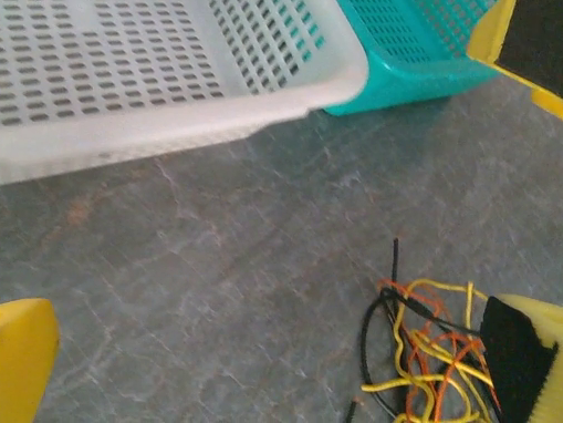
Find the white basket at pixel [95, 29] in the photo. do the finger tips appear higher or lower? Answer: lower
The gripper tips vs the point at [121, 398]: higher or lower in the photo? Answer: higher
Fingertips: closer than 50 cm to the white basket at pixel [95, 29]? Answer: yes
